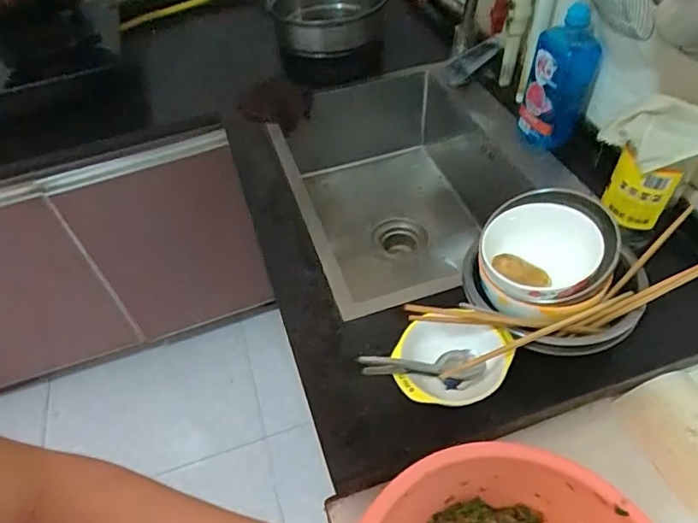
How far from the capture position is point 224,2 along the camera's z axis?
4.187 feet

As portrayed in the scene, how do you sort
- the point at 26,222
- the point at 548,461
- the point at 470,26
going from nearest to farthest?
1. the point at 548,461
2. the point at 470,26
3. the point at 26,222

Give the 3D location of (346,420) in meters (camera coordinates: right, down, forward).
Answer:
(-0.002, 0.186, 0.611)

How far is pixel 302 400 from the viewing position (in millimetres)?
1447

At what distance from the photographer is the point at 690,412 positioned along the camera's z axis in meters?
0.60

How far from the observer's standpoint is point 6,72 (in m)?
1.21

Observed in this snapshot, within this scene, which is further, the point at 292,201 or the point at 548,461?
the point at 292,201

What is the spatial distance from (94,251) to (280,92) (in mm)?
676

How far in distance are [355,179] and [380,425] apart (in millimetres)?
710

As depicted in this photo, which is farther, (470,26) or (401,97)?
(401,97)

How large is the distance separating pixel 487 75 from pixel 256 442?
3.524 ft

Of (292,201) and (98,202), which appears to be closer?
(292,201)

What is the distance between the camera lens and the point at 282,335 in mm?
1570

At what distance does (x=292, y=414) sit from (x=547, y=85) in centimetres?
103.5

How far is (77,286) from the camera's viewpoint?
1.35 metres

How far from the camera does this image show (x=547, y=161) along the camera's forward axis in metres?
0.93

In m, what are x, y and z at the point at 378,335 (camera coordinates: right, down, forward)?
(0.037, 0.093, 0.658)

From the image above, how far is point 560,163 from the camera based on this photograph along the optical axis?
0.93 metres

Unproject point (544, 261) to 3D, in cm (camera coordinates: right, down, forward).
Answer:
(24.8, 0.1, 66.2)

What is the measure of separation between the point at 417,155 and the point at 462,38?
326mm

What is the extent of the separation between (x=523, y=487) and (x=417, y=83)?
83.9cm

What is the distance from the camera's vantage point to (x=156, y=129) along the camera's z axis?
3.534 feet

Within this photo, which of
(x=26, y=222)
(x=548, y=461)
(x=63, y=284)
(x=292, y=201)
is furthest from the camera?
(x=63, y=284)
